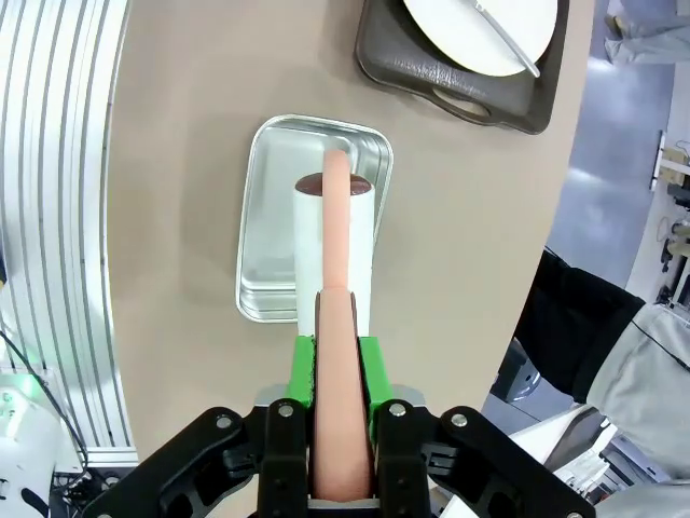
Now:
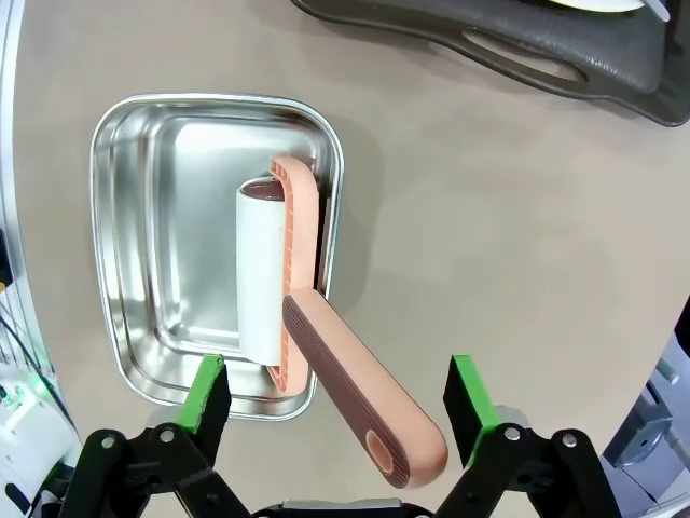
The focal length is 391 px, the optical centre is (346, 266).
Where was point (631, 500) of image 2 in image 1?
hidden
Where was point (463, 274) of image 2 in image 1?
[422, 223]
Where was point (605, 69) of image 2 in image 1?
[499, 105]
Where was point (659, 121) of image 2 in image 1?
[527, 132]
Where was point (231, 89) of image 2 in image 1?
[306, 112]
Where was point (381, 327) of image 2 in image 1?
[378, 259]
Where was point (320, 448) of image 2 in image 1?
hidden
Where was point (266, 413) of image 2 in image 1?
hidden
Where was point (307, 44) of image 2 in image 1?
[351, 90]
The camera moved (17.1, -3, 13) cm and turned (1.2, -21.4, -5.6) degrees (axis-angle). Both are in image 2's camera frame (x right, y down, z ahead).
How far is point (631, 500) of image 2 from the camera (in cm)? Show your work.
Same point in image 1: hidden, so can't triangulate
Depth by eye ≈ 131.0 cm
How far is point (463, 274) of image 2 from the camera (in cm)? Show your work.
Same point in image 1: (422, 223)
Lens distortion: small
Without the rotation = (422, 223) rotated by (-1.2, 21.4, 5.6) degrees = (598, 242)
Parallax in x = 598 - 463 = 135 px
Pixels from centre = 598 - 346 = 252 px
Depth = (focal length × move right - pixels from centre × move ahead) / parallax = (391 × 17.1 - 252 × 13) / 135 = (6686.1 - 3276) / 135 = 3410.1 / 135 = 25.3 cm
